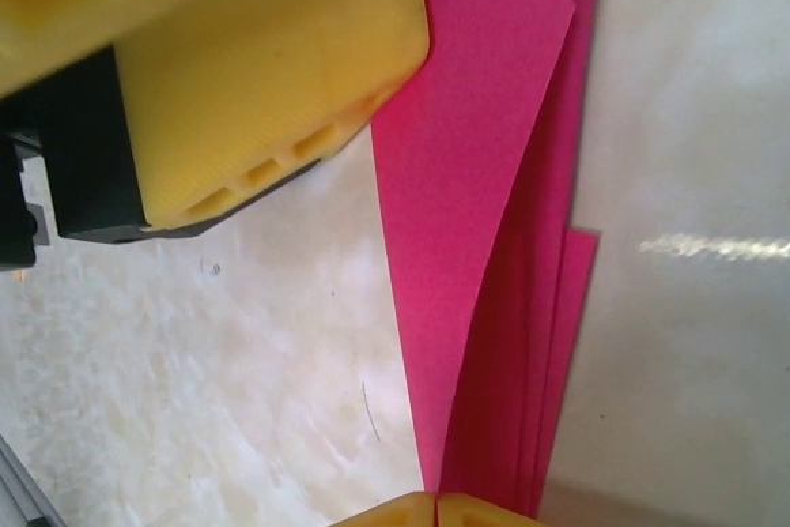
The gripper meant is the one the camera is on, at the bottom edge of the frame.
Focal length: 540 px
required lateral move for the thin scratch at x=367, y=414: left
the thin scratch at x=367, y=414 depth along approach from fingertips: 1.1 in
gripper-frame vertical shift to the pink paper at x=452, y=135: 2.4 in up
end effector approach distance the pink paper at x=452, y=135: 1.2 in
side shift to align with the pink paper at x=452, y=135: 0.1 in right
